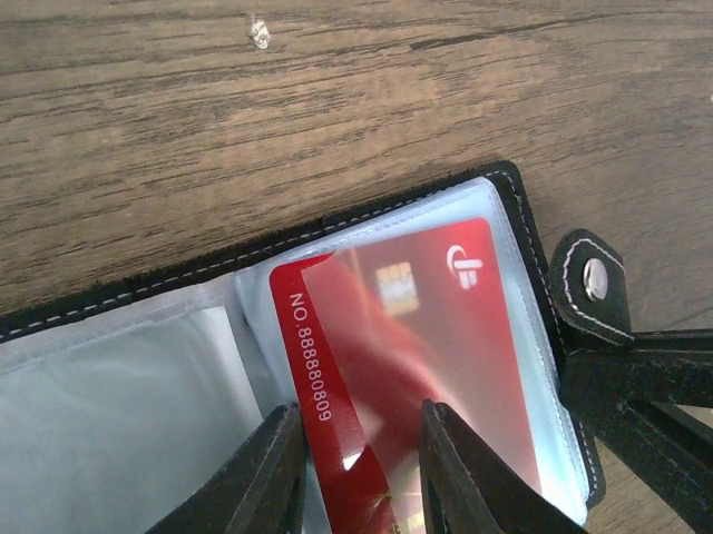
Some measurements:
Operator: Which of the two, the point at (554, 201) or the point at (363, 186), is further from the camera?
Robot: point at (554, 201)
Operator: The point at (135, 248) vs the point at (389, 116): is the first one farther from the camera?
Robot: No.
Operator: For this image, is the camera closer to the point at (637, 160) or not, when compared with the point at (267, 204)?
Robot: No.
Operator: The point at (378, 136) — depth? (Unit: m)
Robot: 0.109
Operator: How far is the point at (389, 116) away from the point at (554, 201)? (Unit: m)
Robot: 0.057
